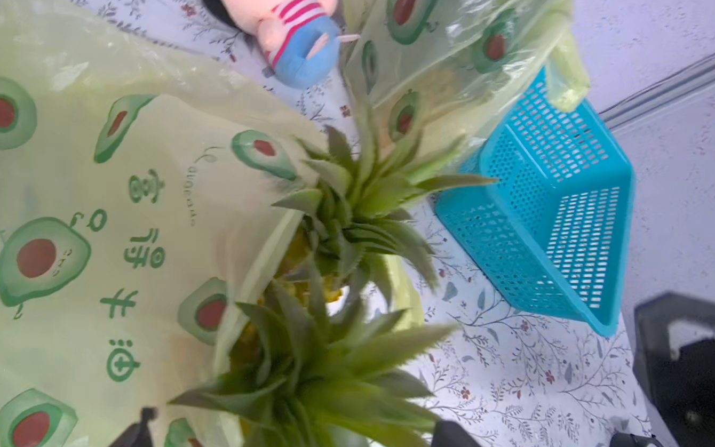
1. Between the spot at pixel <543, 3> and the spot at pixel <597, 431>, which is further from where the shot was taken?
Looks like the spot at pixel <597, 431>.
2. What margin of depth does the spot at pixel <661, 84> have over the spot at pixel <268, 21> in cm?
Something like 43.2 cm.
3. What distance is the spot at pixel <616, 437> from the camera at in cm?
The spot at pixel <616, 437> sits about 58.0 cm away.
